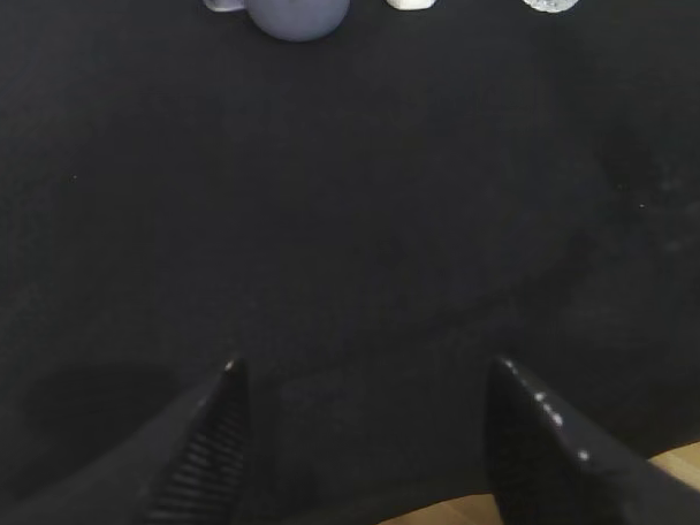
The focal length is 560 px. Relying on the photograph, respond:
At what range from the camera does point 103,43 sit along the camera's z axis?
45.9 cm

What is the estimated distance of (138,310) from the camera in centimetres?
34.6

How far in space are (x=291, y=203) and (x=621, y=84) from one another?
0.281 meters

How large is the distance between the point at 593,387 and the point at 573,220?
115 mm

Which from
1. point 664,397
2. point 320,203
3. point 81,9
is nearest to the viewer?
point 664,397

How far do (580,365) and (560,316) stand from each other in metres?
0.032

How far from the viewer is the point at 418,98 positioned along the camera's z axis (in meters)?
0.437

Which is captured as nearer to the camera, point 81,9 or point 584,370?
point 584,370

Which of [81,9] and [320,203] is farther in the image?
[81,9]

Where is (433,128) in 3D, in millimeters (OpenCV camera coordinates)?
(63, -101, 422)

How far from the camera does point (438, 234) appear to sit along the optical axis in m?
0.377

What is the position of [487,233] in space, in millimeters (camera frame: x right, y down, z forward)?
(92, -20, 378)

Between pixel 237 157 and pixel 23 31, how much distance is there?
0.226 metres

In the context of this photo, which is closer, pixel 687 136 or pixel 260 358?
pixel 260 358

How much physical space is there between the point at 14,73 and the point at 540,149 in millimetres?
405

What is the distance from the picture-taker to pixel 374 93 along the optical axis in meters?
0.438

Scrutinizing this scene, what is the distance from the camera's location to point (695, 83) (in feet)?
1.477

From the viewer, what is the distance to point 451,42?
0.469m

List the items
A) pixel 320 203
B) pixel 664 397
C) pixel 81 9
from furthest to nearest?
pixel 81 9 → pixel 320 203 → pixel 664 397

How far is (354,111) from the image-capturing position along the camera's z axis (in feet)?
1.406

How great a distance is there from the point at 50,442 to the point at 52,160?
0.645 feet

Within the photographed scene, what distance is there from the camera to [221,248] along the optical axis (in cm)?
36.8

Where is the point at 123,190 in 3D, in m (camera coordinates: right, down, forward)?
(-0.154, -0.049, 0.388)
